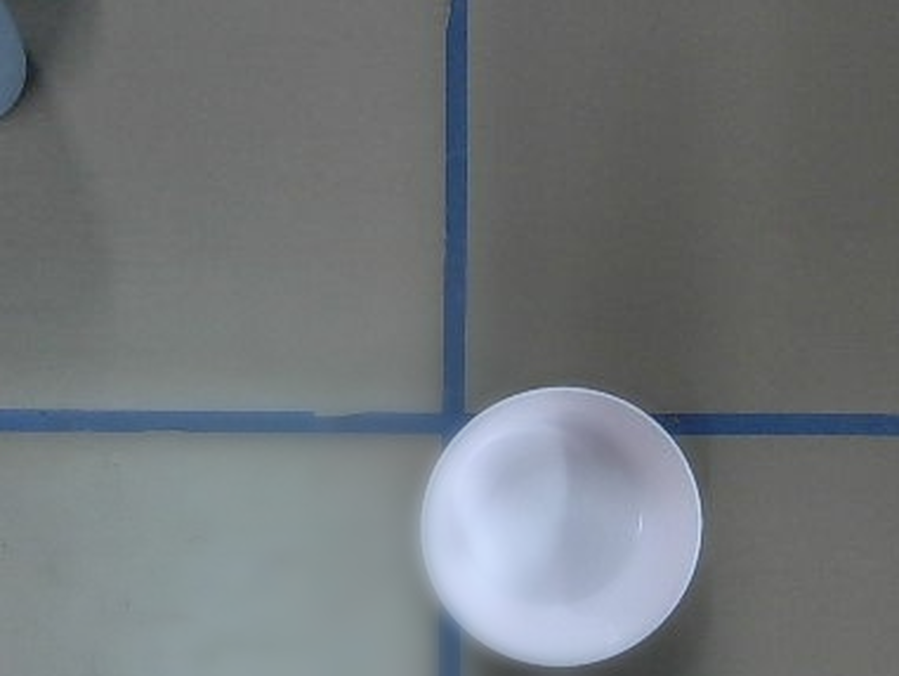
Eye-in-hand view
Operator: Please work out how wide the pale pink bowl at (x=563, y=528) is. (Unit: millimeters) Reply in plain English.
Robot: The width of the pale pink bowl at (x=563, y=528) is 121 millimeters.
